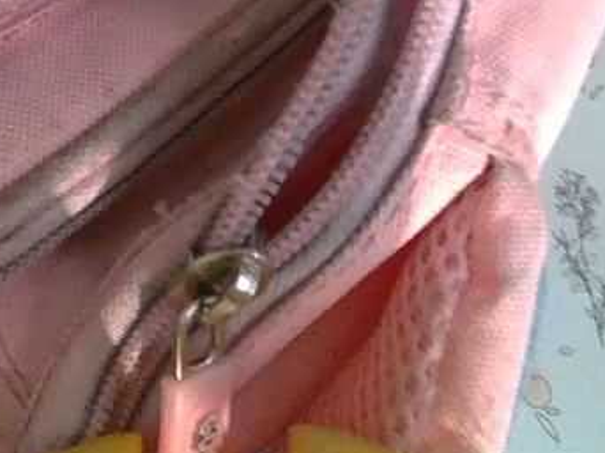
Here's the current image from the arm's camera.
Operator: How far back from the lens is the spot at pixel x=243, y=328? (Unit: centimetres)
Robot: Approximately 8.7 cm.
Operator: Find the real distance, not the image one, between the spot at pixel x=437, y=393 and the spot at pixel x=586, y=160. (Unit: centimetres)
Robot: Approximately 17.1 cm.
Operator: Which is at less depth: the spot at pixel x=586, y=160 or the spot at pixel x=409, y=168?
Robot: The spot at pixel x=409, y=168.
Operator: Compute the depth of the spot at pixel x=336, y=101 in camera coordinates. (Unit: centimetres)
Robot: Approximately 8.5 cm.
Operator: Where along the depth axis is the spot at pixel x=421, y=135, counting from the camera? (Unit: centimetres)
Robot: Approximately 8.9 cm.
Operator: How far away does the spot at pixel x=85, y=377 sit from the point where this was shot? (Unit: centimetres)
Robot: Approximately 8.5 cm.
